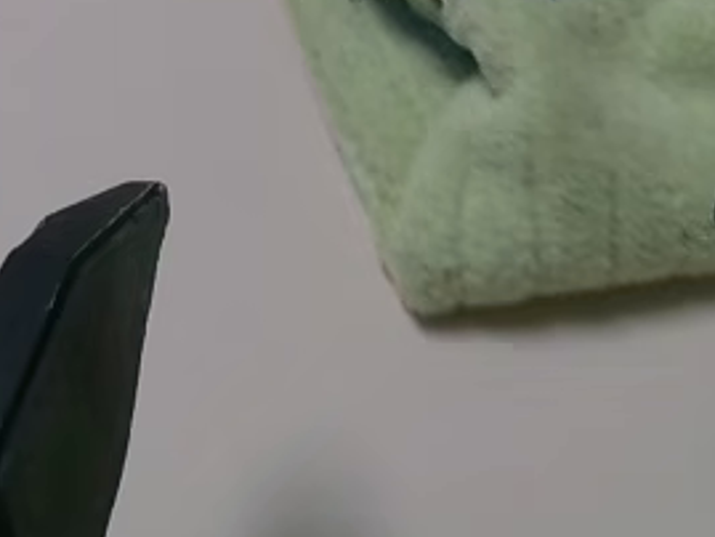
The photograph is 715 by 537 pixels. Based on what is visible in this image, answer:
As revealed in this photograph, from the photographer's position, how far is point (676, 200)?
186mm

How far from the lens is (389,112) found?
21.3 cm

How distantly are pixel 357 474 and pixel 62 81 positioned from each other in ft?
0.38

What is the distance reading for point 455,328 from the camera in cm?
19.1

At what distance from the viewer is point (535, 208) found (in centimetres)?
18.5

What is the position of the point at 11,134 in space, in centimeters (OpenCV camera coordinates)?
(-7.3, -2.8, 21.9)

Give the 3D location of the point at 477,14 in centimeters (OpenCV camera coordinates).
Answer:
(2.2, -4.6, 18.8)

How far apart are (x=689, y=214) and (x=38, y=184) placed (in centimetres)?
12.5

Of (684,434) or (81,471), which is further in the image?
(684,434)

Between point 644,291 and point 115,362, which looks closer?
point 115,362

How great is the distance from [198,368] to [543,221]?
6.5 centimetres

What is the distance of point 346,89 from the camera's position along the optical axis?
0.22 m

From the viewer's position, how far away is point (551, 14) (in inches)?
7.59

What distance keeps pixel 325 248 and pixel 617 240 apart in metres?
0.05

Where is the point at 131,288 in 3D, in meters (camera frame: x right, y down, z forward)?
(-0.025, 0.002, 0.115)

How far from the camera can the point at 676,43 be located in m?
0.20

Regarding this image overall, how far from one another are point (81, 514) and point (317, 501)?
0.240 ft

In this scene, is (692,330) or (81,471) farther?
(692,330)

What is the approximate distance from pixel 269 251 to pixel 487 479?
0.195 ft

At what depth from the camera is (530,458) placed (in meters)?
0.17

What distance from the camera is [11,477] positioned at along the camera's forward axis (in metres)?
0.08
